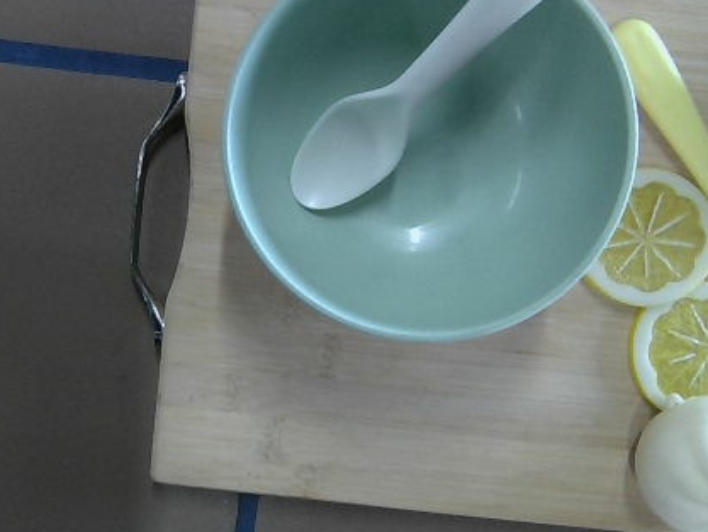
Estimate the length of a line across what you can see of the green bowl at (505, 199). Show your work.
Actual span ≈ 13.6 cm
Edge pixels: (255, 32), (603, 244)
Apparent span = √((603 − 255)² + (244 − 32)²) = 407 px
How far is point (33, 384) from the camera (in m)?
0.35
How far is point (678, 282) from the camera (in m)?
0.33
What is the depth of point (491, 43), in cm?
28.8
